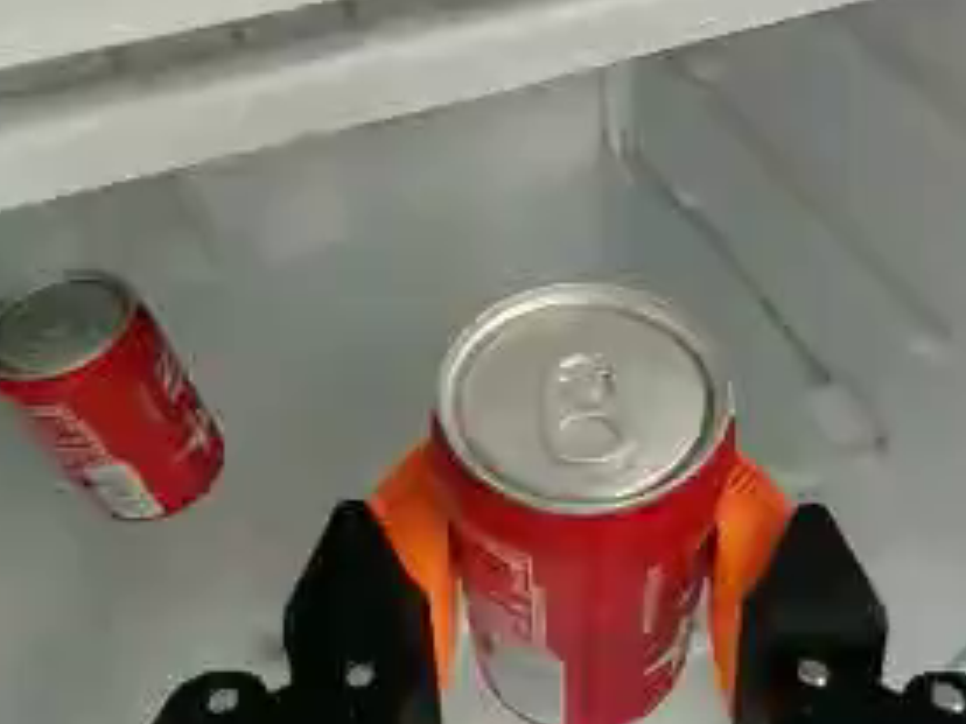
How long is the spare red can, measured along its longest visible side? In mm, please. No need to be exact.

105

how wide the spare red can is? In mm, please. No need to be exact.

61

